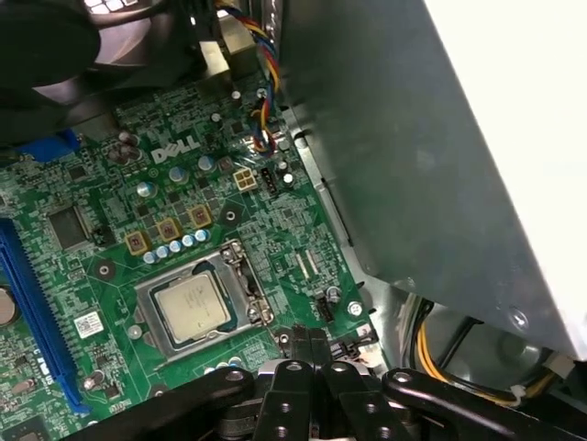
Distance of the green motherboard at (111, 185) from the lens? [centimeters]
20.0 cm
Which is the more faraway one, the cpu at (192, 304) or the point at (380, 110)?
the cpu at (192, 304)
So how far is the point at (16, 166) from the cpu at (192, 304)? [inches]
4.8 in
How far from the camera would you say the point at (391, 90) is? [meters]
0.094 m
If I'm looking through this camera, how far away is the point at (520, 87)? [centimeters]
6.8 cm
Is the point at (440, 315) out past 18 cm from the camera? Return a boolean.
true
